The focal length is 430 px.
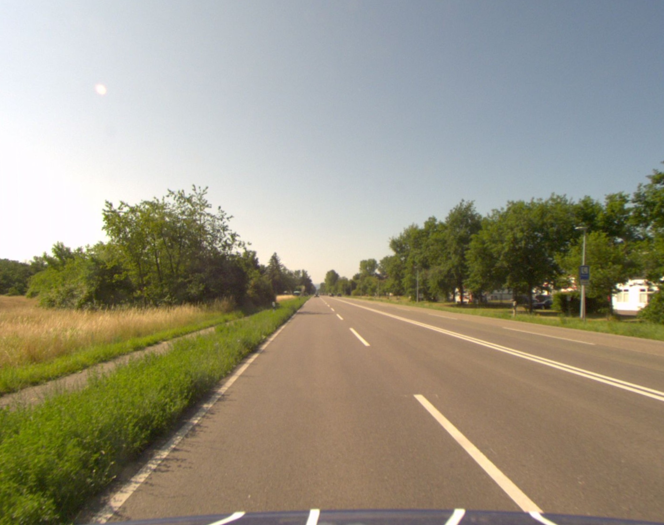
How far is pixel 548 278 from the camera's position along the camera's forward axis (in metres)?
37.1

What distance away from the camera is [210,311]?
28388 mm

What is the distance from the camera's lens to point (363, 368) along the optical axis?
30.1ft

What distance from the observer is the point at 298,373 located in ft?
28.5

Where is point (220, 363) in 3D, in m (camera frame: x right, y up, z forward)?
(-2.12, -1.90, 7.80)

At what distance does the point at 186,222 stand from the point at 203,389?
30.3 meters

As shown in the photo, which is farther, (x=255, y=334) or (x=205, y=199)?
(x=205, y=199)

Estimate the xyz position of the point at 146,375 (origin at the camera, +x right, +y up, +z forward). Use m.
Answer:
(-3.42, -2.07, 7.57)

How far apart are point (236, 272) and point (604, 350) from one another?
27480mm

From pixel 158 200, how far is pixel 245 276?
9.44m

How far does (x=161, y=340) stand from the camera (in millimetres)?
14684

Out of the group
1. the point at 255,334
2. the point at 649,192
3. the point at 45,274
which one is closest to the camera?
the point at 255,334

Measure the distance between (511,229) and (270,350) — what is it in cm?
3152

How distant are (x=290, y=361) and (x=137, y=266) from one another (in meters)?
30.2

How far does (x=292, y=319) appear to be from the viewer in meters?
26.0

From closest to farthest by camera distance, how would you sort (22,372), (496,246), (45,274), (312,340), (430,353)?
(22,372) < (430,353) < (312,340) < (496,246) < (45,274)

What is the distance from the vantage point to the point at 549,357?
10.5 m

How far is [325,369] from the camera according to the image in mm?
9076

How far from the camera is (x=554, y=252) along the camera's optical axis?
3633 cm

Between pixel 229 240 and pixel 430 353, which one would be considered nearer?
pixel 430 353

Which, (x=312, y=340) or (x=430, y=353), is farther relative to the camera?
(x=312, y=340)

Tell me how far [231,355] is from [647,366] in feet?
30.1

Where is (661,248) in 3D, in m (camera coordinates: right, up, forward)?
(20.99, 0.81, 28.48)
